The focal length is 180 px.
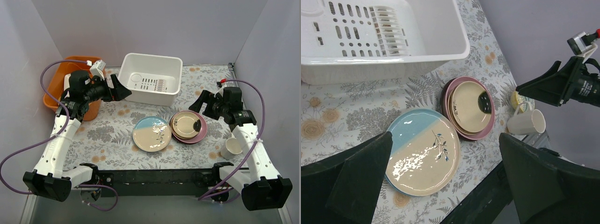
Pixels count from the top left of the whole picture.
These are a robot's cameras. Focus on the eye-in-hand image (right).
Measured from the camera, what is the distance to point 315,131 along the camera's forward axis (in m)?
0.36

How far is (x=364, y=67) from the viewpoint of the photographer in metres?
0.30

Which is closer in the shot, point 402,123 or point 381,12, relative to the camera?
point 402,123

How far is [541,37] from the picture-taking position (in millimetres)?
700

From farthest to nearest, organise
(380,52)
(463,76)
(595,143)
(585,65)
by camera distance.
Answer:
(595,143) > (463,76) > (380,52) > (585,65)

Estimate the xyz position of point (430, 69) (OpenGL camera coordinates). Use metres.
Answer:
(-0.041, 0.110, -0.460)

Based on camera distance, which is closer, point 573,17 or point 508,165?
point 508,165

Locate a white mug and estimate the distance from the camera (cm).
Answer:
[527,122], 61.4 cm

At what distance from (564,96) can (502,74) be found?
15.82 inches

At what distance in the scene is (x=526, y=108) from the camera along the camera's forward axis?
69.0 centimetres

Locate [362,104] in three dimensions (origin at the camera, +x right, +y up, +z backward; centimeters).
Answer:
(-19.3, 2.2, -41.8)

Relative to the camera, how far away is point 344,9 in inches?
16.45

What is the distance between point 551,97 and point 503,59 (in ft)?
1.49

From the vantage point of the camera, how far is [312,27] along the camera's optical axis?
37.1cm

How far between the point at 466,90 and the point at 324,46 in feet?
1.19

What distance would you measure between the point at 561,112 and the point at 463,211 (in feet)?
1.88

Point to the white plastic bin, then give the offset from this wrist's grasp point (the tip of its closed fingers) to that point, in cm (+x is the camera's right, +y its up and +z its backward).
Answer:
(381, 37), offset (-16.2, 20.7, -30.3)

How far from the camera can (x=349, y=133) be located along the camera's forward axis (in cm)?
39.0

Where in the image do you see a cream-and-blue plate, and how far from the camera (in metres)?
(423, 158), 0.444 metres

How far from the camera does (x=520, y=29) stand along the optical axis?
2.432ft
